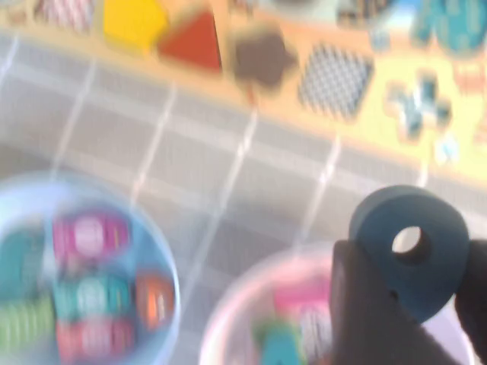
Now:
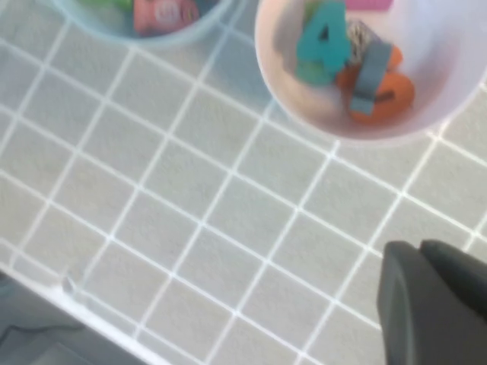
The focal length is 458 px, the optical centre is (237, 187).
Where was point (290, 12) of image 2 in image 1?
[239, 329]
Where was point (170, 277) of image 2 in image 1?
out of view
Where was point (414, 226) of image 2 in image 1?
out of view
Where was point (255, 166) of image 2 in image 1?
out of view
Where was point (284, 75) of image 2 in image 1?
out of view
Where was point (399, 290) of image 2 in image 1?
on the gripper
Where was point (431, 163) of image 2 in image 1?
out of view
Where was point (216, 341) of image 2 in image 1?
out of view
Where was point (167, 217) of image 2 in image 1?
out of view
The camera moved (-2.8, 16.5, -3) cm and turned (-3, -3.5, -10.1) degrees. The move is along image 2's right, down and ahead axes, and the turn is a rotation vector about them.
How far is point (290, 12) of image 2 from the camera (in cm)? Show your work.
Same point in image 1: (239, 329)
Lens distortion: small
Without the rotation = (239, 329) rotated by (3, 3.5, 10.1) degrees = (244, 304)
Shift in y = 304 - 12 = 292 px
Pixels from centre = 304 - 187 = 117 px
Depth = (focal length * move down - pixels from centre * move ahead) / shift = (458 * 16.5 - 117 * (-3)) / 292 = (7557 - (-351)) / 292 = 7908 / 292 = 27.1 cm
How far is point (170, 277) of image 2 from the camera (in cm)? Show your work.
Same point in image 1: out of view, so can't triangulate
Depth by eye ≈ 30.0 cm
